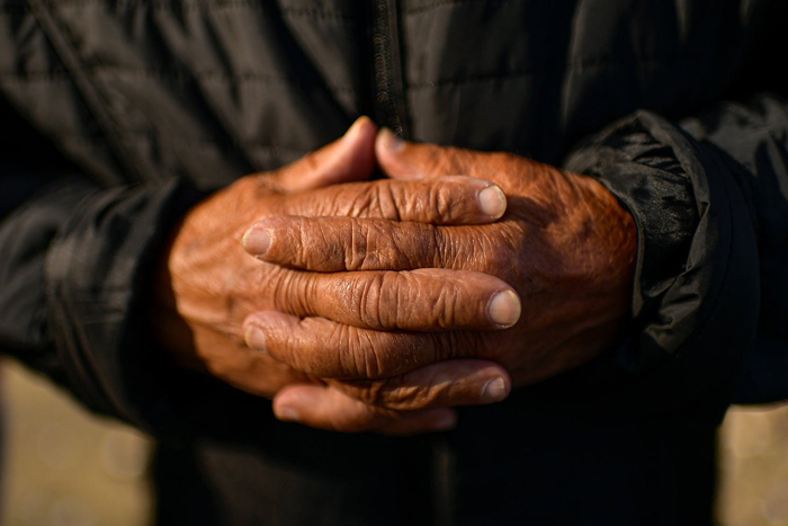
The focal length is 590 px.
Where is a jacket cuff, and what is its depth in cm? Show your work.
Location: (675, 269)
Edges: (662, 118), (689, 407)
Apparent size = sqrt((689 - 662)**2 + (407 - 118)**2) = 290 px
True size ~ 11.0 cm
Depth = focal length * true size / apparent size = 590 * 11.0 / 290 = 22.4 cm
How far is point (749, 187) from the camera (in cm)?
23.3
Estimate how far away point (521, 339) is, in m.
0.234
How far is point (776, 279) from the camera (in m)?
0.236
